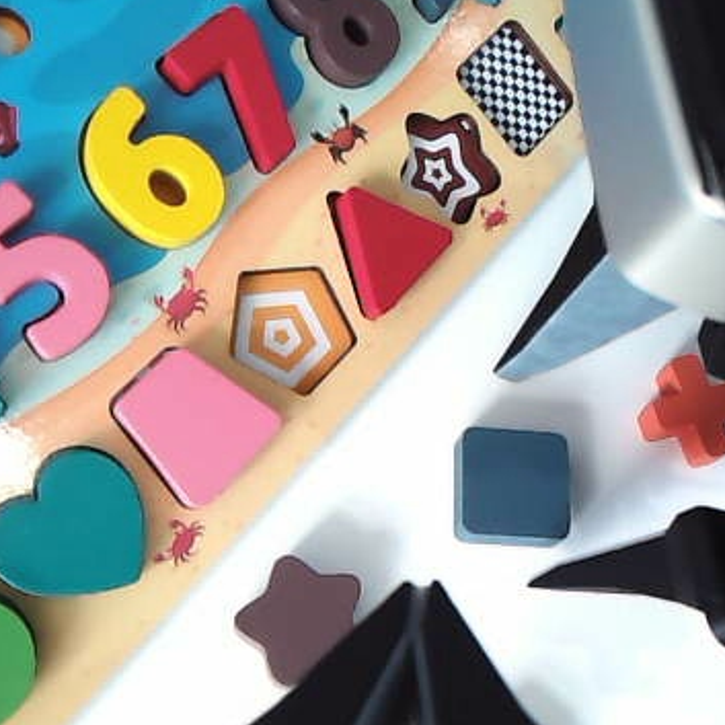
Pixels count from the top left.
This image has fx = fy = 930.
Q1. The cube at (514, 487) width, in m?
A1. Probably around 0.035m.

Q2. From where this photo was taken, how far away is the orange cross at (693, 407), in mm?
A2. Roughly 288mm from the viewpoint.

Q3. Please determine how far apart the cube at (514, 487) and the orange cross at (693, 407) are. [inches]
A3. Just about 2.6in.

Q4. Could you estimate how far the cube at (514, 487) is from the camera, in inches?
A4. It's 10.5in away.

